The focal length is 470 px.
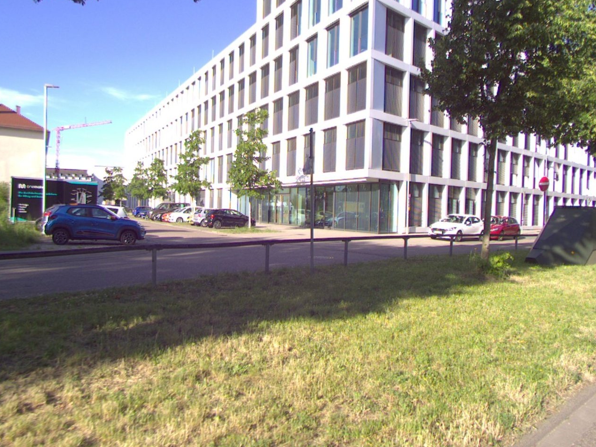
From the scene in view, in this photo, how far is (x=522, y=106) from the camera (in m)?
10.2

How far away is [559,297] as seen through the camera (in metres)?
7.64

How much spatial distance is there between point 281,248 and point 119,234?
632 centimetres

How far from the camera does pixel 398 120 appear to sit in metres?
29.7

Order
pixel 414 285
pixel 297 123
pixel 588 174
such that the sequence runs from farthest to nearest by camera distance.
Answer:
pixel 588 174
pixel 297 123
pixel 414 285

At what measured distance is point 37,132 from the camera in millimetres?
66859

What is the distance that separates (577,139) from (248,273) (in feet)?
53.9

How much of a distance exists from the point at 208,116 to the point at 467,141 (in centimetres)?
2911

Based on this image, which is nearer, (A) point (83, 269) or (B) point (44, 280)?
(B) point (44, 280)

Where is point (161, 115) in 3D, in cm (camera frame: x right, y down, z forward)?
(-2215, -1695, 7404)

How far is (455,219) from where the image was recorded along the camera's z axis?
27560 mm

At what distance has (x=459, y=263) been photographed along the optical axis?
38.6 ft

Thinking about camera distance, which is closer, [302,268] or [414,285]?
[414,285]

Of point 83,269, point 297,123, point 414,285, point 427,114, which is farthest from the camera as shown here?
point 297,123

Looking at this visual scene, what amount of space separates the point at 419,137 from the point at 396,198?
14.4 ft

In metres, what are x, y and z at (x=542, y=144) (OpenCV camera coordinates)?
(23.75, -7.49, 47.72)

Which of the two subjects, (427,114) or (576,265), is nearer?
(576,265)

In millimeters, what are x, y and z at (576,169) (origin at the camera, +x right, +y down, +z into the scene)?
(30196, -5727, 53600)

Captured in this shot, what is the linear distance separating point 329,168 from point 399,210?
5367mm

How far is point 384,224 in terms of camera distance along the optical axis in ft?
97.7

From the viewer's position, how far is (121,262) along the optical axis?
11.3 metres

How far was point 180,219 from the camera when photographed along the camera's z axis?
42065 millimetres

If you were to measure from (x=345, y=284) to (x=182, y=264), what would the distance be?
4789 millimetres
